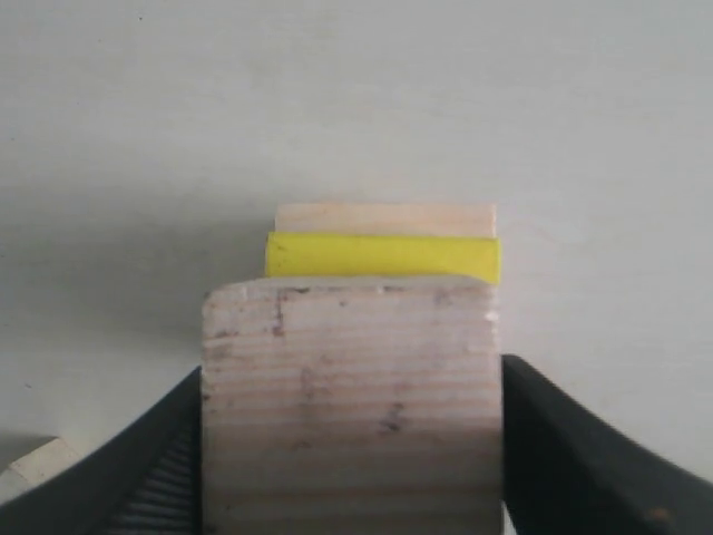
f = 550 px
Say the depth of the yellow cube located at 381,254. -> 143mm.
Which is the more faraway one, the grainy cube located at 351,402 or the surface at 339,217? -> It would be the surface at 339,217.
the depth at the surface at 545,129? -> Approximately 275mm.
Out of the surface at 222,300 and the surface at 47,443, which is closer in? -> Going with the surface at 222,300.
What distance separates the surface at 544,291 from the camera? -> About 275mm from the camera.
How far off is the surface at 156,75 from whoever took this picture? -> Its depth is about 294mm.
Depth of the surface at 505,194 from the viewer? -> It's about 277mm away.
